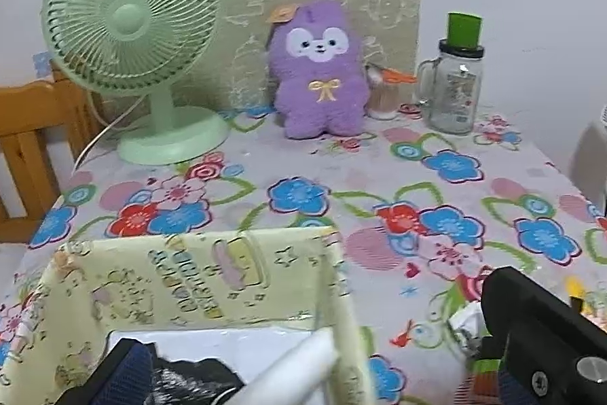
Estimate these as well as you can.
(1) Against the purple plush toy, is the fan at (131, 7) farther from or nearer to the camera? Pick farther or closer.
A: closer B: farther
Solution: A
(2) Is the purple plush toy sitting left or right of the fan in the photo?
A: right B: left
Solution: A
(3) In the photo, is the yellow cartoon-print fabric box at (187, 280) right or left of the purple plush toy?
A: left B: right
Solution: A
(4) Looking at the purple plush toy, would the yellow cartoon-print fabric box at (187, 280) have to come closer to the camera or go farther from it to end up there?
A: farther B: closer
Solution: A
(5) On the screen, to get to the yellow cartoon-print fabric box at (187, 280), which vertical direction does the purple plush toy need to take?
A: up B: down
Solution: B
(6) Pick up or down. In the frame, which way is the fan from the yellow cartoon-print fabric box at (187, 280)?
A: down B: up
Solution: B
